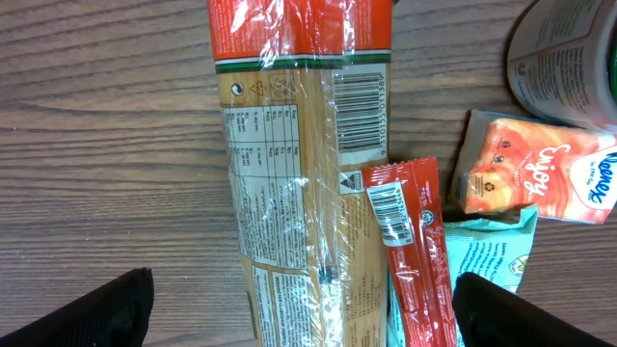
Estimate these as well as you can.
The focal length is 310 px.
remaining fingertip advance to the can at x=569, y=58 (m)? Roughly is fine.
About 0.05 m.
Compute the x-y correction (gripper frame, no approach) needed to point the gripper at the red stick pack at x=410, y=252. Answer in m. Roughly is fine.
Right by 0.05 m, down by 0.03 m.
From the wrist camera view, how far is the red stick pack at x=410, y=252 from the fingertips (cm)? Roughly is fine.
About 8 cm.
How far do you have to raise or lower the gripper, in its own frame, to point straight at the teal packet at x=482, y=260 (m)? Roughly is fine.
Down by 0.04 m.
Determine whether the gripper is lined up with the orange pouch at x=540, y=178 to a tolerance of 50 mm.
No.
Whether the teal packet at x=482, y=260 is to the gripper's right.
Yes.
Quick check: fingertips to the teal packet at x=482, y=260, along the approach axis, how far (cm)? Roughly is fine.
About 6 cm.
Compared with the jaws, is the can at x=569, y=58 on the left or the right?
Right.
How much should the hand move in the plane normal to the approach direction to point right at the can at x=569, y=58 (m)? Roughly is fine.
Right by 0.10 m, up by 0.06 m.
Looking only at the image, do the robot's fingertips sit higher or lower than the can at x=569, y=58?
Lower.
